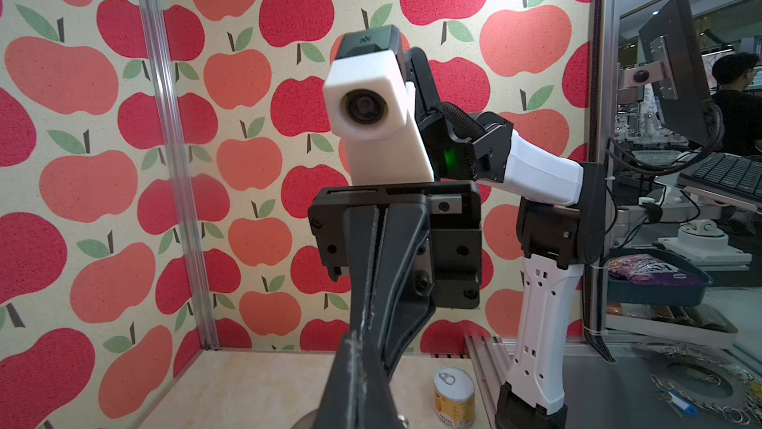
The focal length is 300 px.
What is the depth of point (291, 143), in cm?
77.4
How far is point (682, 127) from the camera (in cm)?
55.5
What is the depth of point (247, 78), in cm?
76.7
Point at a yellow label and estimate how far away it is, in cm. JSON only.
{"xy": [455, 413], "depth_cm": 54.5}
